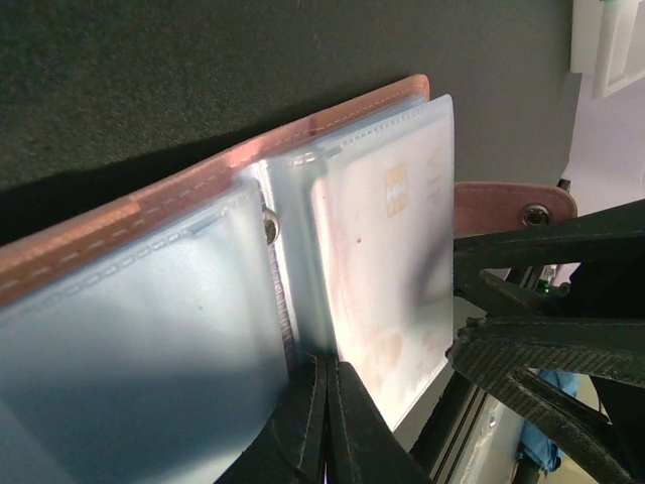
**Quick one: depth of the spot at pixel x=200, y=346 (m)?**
0.062 metres

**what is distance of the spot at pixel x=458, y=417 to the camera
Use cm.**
24.9 centimetres

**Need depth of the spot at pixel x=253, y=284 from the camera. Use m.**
0.068 metres

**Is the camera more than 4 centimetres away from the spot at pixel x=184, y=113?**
yes

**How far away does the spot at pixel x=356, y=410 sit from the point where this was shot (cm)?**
6.6 centimetres

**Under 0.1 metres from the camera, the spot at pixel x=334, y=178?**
yes

